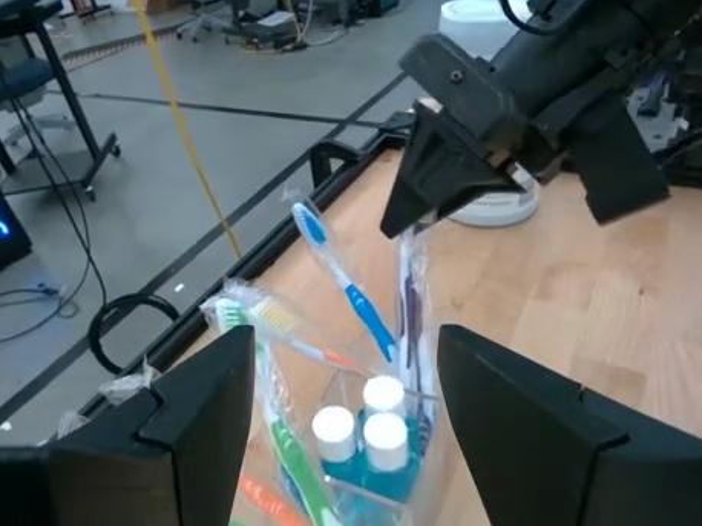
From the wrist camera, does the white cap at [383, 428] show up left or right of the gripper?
Right.

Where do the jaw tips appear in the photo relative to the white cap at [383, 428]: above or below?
Above.

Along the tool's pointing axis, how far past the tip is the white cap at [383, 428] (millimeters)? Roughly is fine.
114 millimetres.

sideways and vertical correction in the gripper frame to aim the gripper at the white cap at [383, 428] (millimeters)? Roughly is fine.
34 millimetres to the right / 117 millimetres down.

